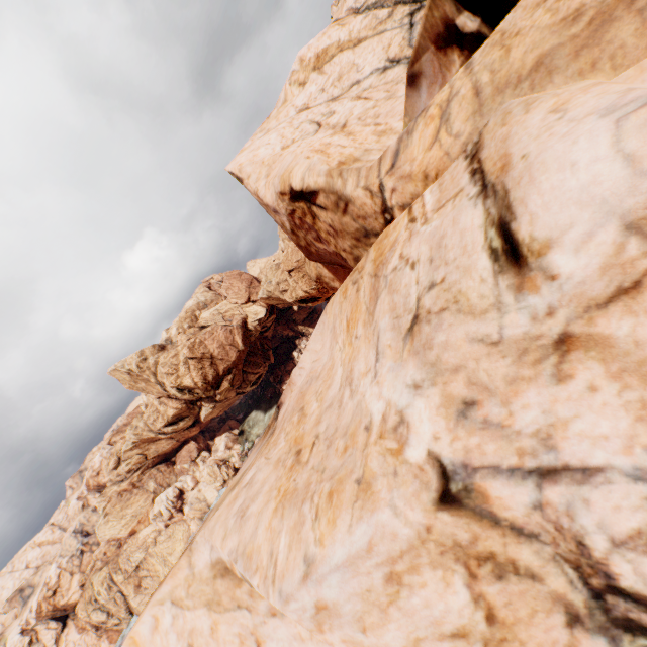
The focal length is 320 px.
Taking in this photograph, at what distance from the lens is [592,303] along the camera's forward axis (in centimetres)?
364

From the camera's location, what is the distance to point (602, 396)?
377cm

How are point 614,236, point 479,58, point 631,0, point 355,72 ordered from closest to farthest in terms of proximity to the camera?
point 614,236 → point 631,0 → point 479,58 → point 355,72

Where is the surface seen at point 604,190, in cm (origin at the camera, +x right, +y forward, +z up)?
(310, 357, 147)

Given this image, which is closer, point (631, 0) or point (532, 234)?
point (532, 234)

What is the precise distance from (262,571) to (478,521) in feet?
13.8

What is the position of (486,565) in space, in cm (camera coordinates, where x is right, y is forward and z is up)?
(228, 453, -339)

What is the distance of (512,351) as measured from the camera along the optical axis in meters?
4.35

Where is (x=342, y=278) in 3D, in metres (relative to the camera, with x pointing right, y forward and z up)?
(1.41, 24.38, 3.39)

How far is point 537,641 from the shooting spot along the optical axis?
436cm

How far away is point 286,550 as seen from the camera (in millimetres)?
5973

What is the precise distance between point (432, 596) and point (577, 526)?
7.53 ft

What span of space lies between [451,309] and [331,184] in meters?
6.52

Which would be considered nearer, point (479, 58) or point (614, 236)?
point (614, 236)

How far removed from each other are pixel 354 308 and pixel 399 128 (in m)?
6.73

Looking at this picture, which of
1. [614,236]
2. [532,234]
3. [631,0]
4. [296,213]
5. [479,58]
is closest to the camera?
[614,236]

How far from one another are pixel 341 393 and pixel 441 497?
3442mm

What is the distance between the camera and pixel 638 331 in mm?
3424

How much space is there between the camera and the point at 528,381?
4.29m

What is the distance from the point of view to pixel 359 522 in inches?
207

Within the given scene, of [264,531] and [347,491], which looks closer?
[347,491]

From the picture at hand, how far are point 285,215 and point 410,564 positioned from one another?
1166cm

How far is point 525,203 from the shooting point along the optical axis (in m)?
4.22
